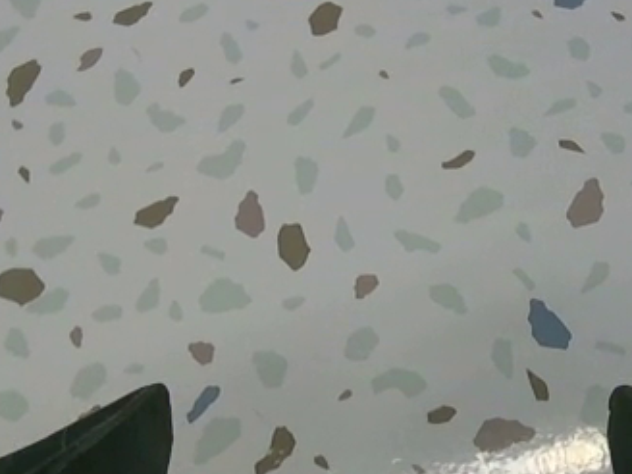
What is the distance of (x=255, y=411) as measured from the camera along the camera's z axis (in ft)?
0.91

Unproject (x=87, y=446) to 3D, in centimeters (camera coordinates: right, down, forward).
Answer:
(-3.3, 3.1, 11.2)

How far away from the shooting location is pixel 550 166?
0.986 feet

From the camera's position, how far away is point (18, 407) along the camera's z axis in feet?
0.97

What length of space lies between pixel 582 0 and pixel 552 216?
10.8 centimetres

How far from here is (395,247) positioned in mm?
297

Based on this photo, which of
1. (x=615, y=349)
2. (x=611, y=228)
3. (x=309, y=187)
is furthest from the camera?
(x=309, y=187)

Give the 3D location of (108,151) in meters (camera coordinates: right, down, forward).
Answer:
(-0.088, -0.036, 0.341)

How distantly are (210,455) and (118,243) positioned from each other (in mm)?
99

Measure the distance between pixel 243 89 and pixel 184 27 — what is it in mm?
48

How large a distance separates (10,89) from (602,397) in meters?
0.29

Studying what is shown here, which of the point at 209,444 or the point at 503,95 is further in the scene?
the point at 503,95

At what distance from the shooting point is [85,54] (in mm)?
368

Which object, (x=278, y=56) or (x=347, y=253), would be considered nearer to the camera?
(x=347, y=253)

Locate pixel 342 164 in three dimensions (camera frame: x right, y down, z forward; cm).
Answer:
(1.1, -2.9, 31.8)

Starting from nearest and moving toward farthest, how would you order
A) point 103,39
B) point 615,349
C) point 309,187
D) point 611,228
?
point 615,349
point 611,228
point 309,187
point 103,39

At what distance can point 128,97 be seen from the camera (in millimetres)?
353

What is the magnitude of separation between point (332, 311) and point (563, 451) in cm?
10.0

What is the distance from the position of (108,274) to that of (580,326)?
0.19 metres

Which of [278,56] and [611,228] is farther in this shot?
[278,56]

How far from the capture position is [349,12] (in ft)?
1.16

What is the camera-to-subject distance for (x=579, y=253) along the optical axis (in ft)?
0.92

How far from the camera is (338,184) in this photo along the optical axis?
1.031 feet
